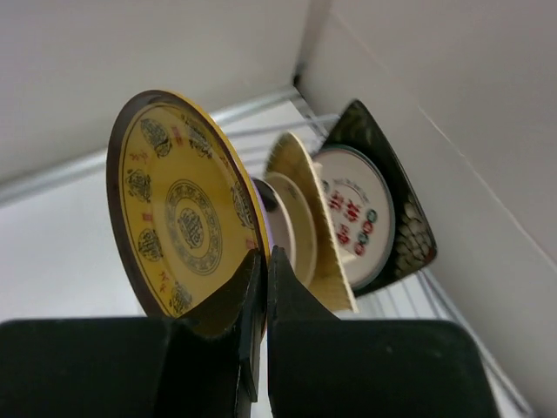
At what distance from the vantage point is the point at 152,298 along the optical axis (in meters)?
0.21

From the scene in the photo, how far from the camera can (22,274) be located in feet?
1.36

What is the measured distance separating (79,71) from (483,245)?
56.7 cm

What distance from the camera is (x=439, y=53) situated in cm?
41.7

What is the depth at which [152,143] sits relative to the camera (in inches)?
7.50

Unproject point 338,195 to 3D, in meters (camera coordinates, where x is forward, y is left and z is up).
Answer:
(0.441, -0.075, 0.021)

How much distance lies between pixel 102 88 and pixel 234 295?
1.451 ft

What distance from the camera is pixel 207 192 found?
177mm

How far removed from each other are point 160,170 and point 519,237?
0.44 metres

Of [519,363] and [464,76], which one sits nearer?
[464,76]

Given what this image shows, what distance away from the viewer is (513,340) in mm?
494

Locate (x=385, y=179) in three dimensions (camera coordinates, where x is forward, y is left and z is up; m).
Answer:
(0.375, -0.115, 0.035)

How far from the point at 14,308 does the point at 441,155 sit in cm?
57.5

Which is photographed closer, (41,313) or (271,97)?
(41,313)

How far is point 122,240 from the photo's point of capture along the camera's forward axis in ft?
0.73

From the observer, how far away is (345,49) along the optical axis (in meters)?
0.54

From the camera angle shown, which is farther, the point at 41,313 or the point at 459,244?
the point at 459,244

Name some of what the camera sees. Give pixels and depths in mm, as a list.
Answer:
- dark patterned dish [409, 226]: 348 mm
- brown-and-yellow patterned plate [178, 226]: 201 mm
- cream plate [294, 217]: 376 mm
- yellow ribbed plate [325, 239]: 341 mm
